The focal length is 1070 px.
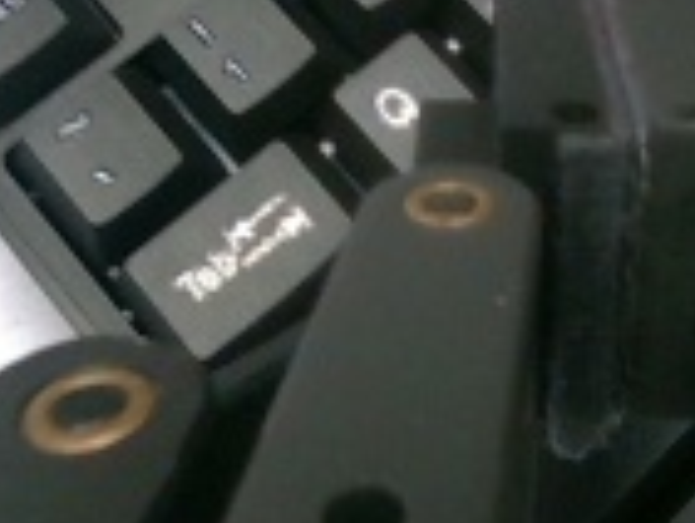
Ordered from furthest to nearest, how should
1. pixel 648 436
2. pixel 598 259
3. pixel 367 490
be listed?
pixel 648 436 → pixel 598 259 → pixel 367 490

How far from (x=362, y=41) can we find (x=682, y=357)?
2.19 inches

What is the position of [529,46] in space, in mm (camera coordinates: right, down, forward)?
(16, -18, 90)

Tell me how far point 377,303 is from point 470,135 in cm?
2.8

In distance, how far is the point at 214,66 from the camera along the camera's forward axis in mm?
121

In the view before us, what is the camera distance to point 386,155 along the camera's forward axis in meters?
0.116

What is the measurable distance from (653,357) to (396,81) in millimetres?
47

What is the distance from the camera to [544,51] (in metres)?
0.089

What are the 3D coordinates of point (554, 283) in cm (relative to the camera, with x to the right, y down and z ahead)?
(1.7, 0.2, 8.5)

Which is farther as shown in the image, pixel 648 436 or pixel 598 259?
pixel 648 436

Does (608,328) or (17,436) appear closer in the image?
(17,436)

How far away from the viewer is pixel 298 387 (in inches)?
2.51

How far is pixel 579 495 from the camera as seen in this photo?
10.8 centimetres

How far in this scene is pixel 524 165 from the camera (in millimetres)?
84

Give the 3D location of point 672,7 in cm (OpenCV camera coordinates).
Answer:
(3.0, -2.3, 9.3)

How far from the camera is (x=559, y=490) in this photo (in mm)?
108

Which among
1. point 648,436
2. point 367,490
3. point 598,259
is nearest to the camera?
point 367,490

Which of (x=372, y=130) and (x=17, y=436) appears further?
(x=372, y=130)

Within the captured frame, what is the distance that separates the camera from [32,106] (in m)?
0.127

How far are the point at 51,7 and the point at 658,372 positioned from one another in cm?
8.0

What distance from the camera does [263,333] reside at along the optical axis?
116mm
